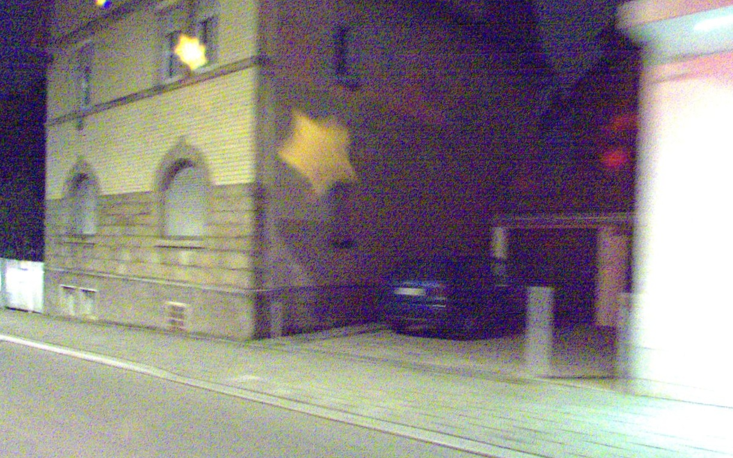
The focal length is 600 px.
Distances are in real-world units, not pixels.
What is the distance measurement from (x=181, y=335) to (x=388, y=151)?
17.9ft

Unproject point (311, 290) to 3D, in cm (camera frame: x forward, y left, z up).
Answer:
(1103, 100, -110)

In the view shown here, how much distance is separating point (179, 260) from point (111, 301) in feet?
9.31

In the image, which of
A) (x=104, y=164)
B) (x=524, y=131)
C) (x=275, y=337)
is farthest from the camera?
(x=524, y=131)

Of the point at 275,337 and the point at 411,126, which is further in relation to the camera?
the point at 411,126

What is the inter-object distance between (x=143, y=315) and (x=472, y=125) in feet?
28.7

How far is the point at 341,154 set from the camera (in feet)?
38.2

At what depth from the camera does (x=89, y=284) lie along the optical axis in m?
14.3

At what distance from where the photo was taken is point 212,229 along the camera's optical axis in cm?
1088

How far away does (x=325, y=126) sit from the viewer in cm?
1133

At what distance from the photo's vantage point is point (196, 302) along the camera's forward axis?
11079mm

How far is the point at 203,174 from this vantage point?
1159 centimetres

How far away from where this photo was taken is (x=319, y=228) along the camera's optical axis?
36.7 feet

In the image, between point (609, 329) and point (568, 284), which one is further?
point (568, 284)

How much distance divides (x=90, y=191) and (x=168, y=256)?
448 centimetres

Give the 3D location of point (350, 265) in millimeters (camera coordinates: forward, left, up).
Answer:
(11806, 302, -690)

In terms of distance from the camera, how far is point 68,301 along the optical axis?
1548 centimetres

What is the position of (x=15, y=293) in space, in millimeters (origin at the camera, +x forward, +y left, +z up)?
(17934, 10396, -1886)

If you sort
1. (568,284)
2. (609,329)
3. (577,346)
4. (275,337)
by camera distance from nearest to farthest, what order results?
(577,346) → (275,337) → (609,329) → (568,284)

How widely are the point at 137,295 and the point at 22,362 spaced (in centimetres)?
421

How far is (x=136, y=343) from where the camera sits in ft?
31.4

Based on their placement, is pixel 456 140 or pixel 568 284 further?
pixel 456 140

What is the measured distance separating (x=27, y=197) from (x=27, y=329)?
13.1 meters
